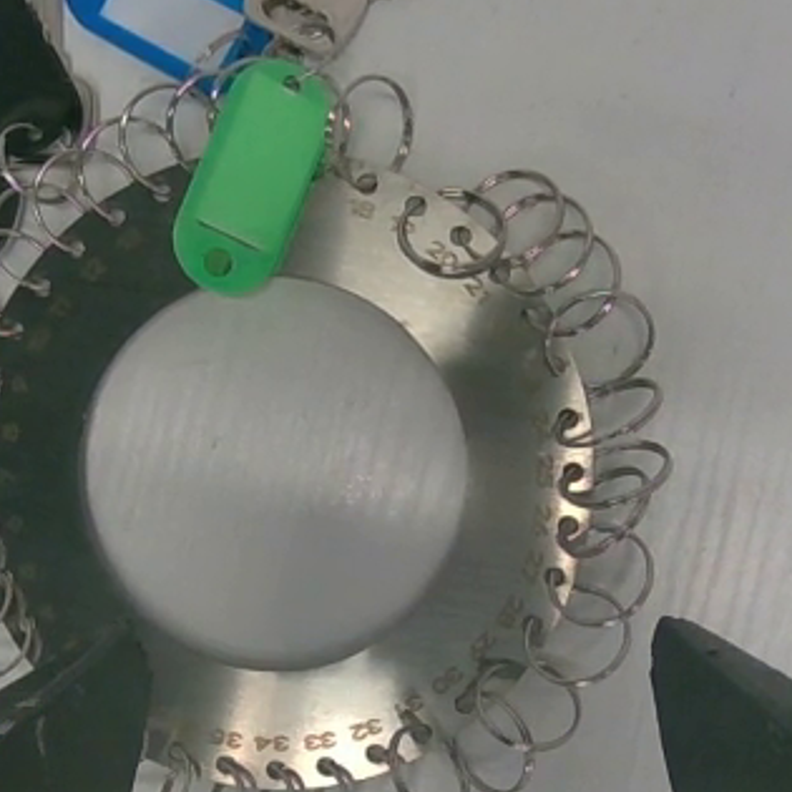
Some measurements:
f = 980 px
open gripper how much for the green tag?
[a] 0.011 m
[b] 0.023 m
b
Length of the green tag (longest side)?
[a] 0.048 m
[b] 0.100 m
a
